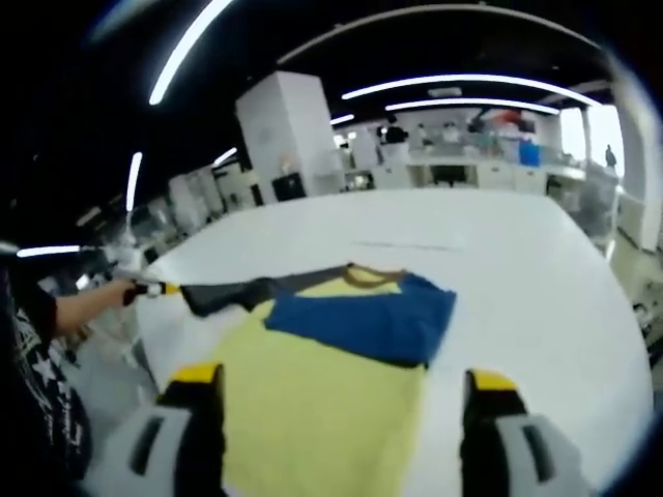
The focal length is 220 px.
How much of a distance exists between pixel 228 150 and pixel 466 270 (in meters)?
6.312

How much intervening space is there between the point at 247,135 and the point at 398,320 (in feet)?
11.524

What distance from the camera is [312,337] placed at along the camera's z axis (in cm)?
32.1

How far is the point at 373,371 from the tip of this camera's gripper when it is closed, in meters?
0.145

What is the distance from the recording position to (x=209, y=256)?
84.6 cm

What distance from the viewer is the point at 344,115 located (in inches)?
206.81

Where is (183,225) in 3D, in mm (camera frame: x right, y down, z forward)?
(-4090, -1150, 4533)

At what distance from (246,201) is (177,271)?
5217 mm

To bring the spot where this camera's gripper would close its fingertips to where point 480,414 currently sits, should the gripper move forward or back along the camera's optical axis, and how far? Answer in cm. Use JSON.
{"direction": "back", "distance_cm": 7.0}

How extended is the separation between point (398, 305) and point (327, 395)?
0.173 m

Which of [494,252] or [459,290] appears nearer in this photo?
[459,290]

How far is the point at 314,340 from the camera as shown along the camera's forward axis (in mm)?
319

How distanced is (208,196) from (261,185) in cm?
323.5

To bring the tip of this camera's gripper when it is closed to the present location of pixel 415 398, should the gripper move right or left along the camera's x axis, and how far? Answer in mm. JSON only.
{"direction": "right", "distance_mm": 72}

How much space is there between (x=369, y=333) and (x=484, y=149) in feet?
19.201

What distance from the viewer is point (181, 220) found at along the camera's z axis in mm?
4478

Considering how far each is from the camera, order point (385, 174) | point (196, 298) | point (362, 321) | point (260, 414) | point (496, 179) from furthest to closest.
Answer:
point (385, 174) → point (496, 179) → point (196, 298) → point (362, 321) → point (260, 414)

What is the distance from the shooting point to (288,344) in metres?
0.322

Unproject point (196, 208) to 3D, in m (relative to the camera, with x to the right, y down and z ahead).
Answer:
(-3.894, -1.637, 4.783)

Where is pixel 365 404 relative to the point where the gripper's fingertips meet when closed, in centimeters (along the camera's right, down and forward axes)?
(1.7, 9.8, 8.4)

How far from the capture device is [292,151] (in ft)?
8.364

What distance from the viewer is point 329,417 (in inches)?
8.07

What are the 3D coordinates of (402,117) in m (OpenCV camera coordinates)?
(1.828, -4.484, 5.100)

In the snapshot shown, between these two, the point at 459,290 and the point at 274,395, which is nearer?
the point at 274,395

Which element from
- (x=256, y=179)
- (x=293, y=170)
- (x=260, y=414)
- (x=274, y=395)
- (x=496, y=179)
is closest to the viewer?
(x=260, y=414)

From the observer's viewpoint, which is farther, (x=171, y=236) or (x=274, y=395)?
(x=171, y=236)

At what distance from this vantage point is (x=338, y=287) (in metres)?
0.421
